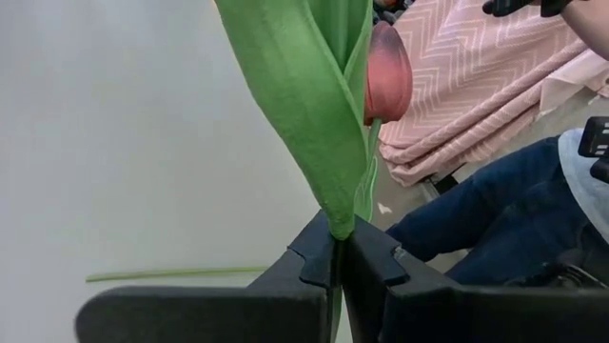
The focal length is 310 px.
How far is the point at (38, 227) from where the picture was taken?
Answer: approx. 27.3 centimeters
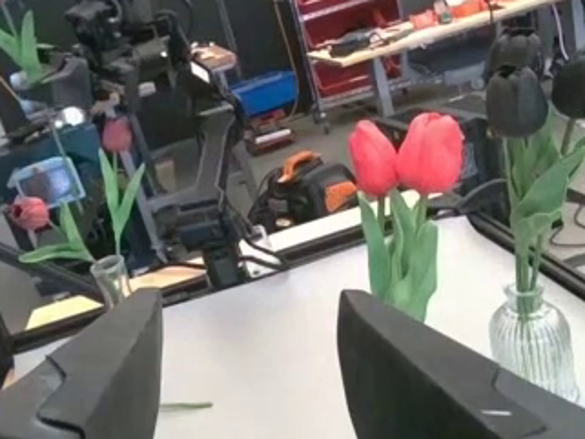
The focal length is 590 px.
How far is the point at (580, 306) from where the picture was taken?
Answer: approx. 67.8 centimeters
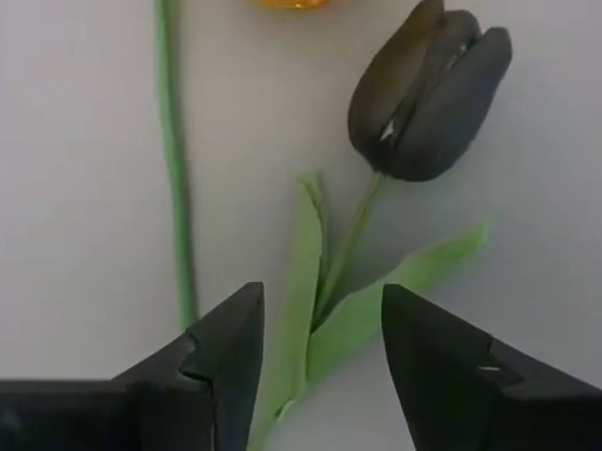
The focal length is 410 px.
How far is the black tulip seen at (429, 92) from where the picture was taken?
Answer: approx. 10.4 centimeters
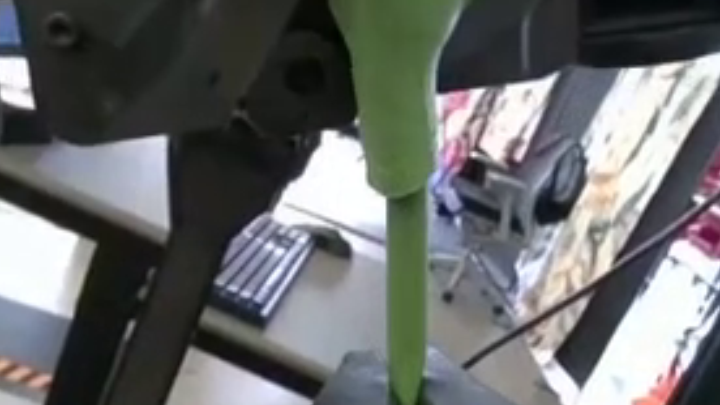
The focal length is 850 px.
How far is the point at (105, 87) from where the picture was taken?
Answer: approx. 11.9 centimeters
